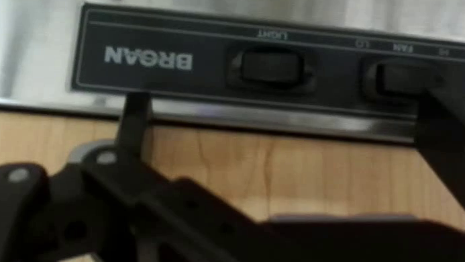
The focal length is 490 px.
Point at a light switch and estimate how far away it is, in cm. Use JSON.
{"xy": [273, 68], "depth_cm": 16.6}
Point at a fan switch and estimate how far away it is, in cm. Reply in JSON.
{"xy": [398, 76], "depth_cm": 16.7}
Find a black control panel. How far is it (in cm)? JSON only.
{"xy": [335, 60], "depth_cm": 17.0}
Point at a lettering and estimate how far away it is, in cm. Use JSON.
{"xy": [147, 58], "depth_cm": 16.5}
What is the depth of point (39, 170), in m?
0.108
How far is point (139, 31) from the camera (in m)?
0.167
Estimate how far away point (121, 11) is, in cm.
16.8
